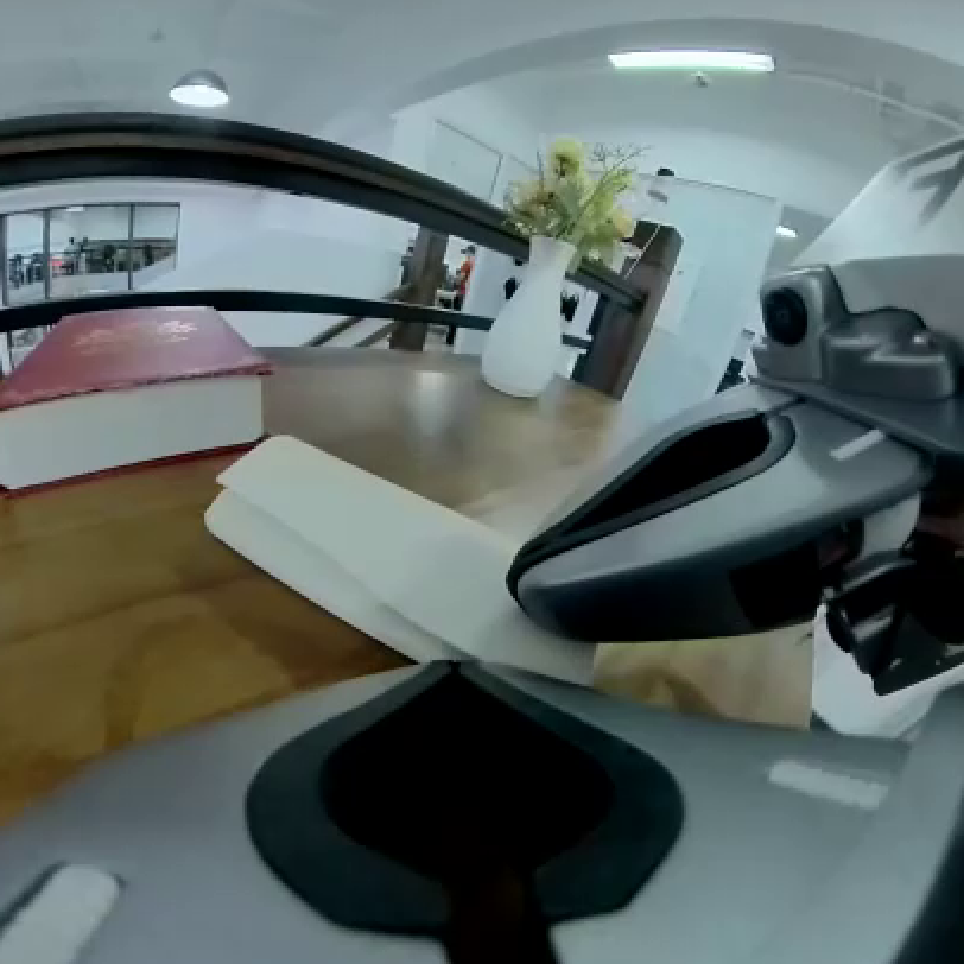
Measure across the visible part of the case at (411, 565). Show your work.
Physical size: about 5.7 cm
Edges: (379, 639), (439, 504)
Size in the image = sqrt((439 - 379)^2 + (639 - 504)^2) = 148 px
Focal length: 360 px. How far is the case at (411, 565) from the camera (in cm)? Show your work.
Depth = focal length * physical size / size in the image = 360 * 5.7 / 148 = 13.9 cm
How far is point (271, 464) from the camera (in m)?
0.147
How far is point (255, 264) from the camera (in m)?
1.594
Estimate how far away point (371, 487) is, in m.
0.148
